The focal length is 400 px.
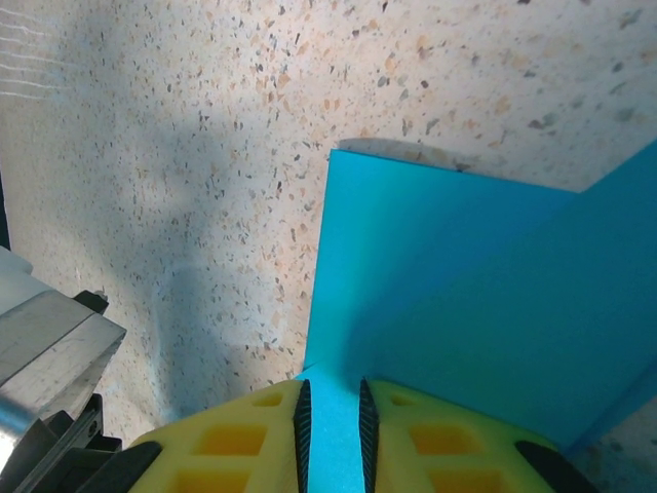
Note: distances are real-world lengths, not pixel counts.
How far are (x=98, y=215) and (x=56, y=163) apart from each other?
97 mm

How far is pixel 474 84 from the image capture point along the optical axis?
0.233ft

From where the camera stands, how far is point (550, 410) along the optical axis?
0.219ft

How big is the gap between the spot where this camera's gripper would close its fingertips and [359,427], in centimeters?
0.9

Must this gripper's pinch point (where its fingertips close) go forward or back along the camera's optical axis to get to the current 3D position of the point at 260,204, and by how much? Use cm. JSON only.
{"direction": "forward", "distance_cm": 2.8}

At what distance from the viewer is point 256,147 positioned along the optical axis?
119 millimetres

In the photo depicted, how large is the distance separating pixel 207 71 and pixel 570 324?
5.01 inches

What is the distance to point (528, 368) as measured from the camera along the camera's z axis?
0.07 meters

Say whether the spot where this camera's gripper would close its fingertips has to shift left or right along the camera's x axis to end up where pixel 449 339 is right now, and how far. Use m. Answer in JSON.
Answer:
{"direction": "right", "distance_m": 0.022}

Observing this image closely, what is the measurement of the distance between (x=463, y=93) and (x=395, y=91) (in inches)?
0.60

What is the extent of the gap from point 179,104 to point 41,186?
0.906 feet

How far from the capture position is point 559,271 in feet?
0.21

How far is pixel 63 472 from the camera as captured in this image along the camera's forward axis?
0.13 meters

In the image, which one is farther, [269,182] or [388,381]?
[269,182]

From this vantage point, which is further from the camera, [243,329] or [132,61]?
[132,61]

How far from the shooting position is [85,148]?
0.789ft

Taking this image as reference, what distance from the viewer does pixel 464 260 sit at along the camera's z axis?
0.07 m

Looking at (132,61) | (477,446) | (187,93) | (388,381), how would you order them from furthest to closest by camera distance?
(132,61) > (187,93) > (388,381) > (477,446)

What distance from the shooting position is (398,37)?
81 mm

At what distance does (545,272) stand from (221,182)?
0.340ft

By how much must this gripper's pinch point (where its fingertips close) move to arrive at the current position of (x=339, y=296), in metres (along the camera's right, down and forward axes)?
(0.001, -0.023, 0.006)

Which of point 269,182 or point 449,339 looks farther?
point 269,182

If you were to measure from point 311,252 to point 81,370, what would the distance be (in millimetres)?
68

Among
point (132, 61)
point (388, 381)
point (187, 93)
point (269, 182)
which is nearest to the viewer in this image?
point (388, 381)

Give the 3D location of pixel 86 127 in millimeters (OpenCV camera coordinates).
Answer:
(-143, -72, 234)

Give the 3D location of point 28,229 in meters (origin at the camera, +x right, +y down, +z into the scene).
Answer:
(-0.318, -0.022, 0.418)

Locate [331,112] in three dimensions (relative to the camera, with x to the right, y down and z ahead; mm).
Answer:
(0, -33, 96)
